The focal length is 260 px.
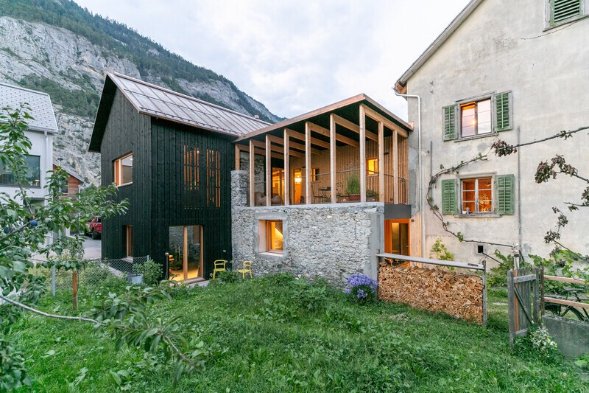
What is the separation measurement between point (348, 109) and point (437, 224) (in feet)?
17.0

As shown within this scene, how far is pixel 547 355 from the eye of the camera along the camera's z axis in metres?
3.93

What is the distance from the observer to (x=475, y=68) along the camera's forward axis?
893cm

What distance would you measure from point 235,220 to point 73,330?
6.41 m

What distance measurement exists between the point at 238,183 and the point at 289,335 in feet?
24.2

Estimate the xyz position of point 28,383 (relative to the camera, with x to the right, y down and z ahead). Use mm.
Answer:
(-1121, 788, 1114)

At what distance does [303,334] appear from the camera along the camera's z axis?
4465mm

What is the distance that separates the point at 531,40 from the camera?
802cm

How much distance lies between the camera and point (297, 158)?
44.7ft

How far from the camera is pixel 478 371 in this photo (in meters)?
3.51

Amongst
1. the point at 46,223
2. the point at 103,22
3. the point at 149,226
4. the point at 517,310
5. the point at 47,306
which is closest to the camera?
the point at 46,223

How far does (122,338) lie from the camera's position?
140cm

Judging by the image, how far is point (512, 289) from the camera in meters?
4.33

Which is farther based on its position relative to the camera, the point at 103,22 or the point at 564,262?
the point at 103,22

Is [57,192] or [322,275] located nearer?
[57,192]

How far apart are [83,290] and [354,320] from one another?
7518 mm

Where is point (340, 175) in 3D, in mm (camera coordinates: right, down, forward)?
(2125, -986, 12219)

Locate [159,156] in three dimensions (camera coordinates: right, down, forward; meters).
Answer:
(-4.68, -1.38, 9.16)

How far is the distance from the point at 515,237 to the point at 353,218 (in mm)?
5061

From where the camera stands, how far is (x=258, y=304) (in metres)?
6.08

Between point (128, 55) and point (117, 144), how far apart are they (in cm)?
5526

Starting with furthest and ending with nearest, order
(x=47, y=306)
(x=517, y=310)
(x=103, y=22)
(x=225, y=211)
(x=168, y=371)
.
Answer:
1. (x=103, y=22)
2. (x=225, y=211)
3. (x=47, y=306)
4. (x=517, y=310)
5. (x=168, y=371)

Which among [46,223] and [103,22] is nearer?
[46,223]
